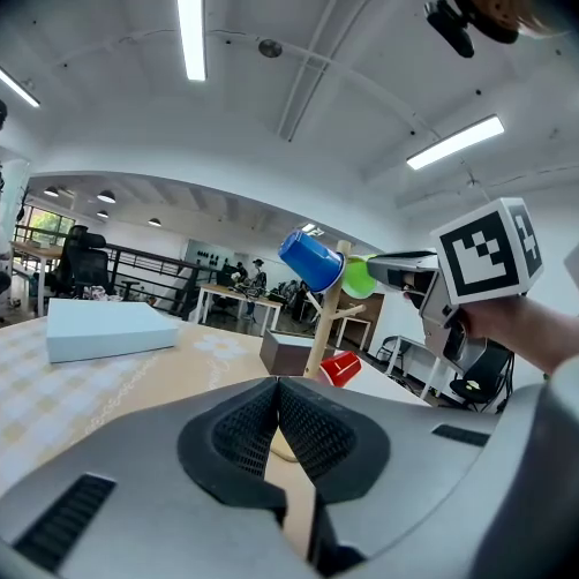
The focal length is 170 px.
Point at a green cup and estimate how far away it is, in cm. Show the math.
Pixel: (358, 276)
Edge pixels: (353, 298), (365, 260)
Span in pixels = sqrt((365 - 353)**2 + (298 - 260)**2) = 40 px
True span ~ 6.1 cm
Depth = focal length * true span / span in pixels = 170 * 6.1 / 40 = 25.9 cm
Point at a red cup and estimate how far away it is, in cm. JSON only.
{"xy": [339, 367], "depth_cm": 28.3}
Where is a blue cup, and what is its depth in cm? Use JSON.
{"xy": [311, 260], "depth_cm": 23.1}
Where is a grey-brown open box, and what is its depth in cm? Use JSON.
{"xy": [282, 353], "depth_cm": 47.2}
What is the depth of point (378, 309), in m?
3.847
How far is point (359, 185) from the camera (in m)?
2.955
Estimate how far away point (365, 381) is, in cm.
54.6
